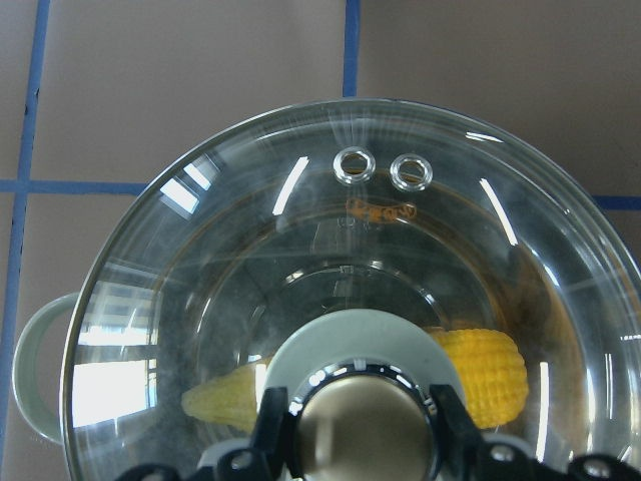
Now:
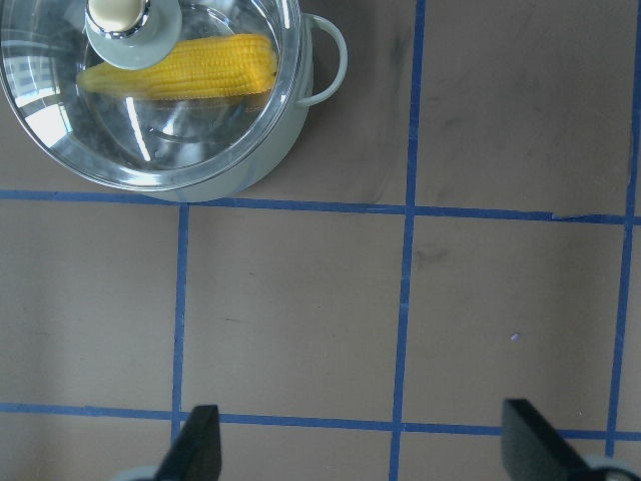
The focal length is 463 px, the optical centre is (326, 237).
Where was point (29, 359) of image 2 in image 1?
out of view
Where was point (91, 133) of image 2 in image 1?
out of view
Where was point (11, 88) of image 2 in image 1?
out of view
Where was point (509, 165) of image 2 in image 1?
out of view
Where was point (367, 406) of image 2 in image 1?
out of view
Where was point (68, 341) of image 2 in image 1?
out of view
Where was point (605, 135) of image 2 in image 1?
out of view
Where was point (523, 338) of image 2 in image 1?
out of view
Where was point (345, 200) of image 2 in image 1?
out of view
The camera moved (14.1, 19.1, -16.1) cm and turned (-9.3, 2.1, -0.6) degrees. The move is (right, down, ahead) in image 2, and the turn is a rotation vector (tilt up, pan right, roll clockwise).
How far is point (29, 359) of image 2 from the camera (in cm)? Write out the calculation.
In image 1: out of view, so can't triangulate
Estimated depth ≈ 51.3 cm
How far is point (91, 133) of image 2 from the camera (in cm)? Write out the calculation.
In image 1: out of view, so can't triangulate
Estimated depth ≈ 41.1 cm
